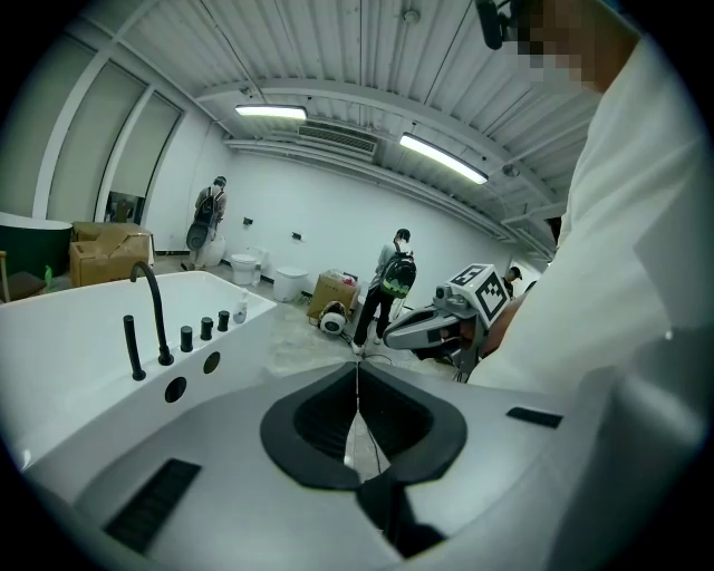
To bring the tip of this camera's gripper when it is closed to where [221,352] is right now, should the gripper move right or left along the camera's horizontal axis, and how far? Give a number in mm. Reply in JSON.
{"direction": "left", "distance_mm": 595}

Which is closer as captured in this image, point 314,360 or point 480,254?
point 314,360

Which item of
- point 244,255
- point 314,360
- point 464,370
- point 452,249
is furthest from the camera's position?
point 452,249

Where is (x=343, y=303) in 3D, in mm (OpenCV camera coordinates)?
(-199, 282, 2377)

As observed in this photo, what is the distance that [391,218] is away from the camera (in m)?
3.023

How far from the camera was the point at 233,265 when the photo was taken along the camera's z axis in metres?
2.371

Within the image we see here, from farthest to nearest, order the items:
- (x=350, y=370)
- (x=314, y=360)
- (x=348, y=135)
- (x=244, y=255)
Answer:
(x=244, y=255) > (x=348, y=135) > (x=314, y=360) > (x=350, y=370)

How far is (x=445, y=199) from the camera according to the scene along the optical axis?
2.595m

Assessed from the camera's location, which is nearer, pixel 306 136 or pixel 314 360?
pixel 314 360

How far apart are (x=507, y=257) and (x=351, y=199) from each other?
3.740 meters

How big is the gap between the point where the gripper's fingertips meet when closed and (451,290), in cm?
20.1

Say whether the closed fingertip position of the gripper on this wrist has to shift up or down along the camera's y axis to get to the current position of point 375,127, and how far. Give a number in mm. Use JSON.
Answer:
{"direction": "up", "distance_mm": 2258}

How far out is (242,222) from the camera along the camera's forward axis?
9.697ft

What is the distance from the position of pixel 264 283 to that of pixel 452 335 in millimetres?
3336

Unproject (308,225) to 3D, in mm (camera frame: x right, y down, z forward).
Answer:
(-912, -1099, 3016)

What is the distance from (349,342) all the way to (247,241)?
2832 millimetres

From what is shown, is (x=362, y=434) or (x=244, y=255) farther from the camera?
(x=244, y=255)

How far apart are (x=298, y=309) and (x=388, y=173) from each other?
2671 mm

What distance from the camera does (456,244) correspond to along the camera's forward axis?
3118 millimetres

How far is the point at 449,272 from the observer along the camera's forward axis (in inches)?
126.07

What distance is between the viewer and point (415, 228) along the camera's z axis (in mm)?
3059

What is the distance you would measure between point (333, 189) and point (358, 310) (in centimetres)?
228.1

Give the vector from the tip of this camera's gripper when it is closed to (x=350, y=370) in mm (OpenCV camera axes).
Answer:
(-12, -1, -15)

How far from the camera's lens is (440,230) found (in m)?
3.071

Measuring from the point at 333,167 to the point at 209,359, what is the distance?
338.2 cm

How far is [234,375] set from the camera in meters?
0.733

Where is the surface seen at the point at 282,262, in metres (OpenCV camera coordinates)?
(-1.440, -0.418, 3.108)
